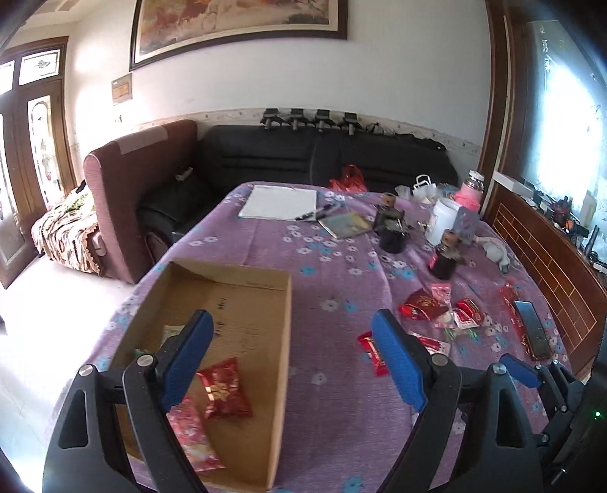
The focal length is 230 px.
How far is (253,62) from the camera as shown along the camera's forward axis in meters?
1.288

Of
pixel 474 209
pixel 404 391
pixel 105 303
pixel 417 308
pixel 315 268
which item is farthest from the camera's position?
pixel 105 303

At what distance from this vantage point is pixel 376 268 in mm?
421

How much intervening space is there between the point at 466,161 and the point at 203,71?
2220 millimetres

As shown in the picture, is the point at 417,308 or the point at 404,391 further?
the point at 417,308

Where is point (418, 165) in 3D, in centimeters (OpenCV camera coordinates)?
(85.1, -55.7, 134.7)

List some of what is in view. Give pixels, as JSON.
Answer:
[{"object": "cardboard box", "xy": [283, 322]}]

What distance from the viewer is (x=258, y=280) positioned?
0.356 m

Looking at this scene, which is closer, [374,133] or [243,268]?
[243,268]

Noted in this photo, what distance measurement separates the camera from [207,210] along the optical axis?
135.3 cm

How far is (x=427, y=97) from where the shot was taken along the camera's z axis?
123.4 centimetres

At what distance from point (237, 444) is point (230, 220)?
0.468 m

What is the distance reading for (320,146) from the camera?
1377mm

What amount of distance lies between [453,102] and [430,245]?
1578 mm

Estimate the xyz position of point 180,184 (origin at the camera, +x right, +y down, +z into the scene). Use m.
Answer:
(-0.724, -0.411, 1.347)

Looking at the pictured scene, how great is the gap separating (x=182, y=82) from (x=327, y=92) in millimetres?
1179

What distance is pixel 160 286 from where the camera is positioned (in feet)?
1.045

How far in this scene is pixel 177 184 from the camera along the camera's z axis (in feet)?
4.416
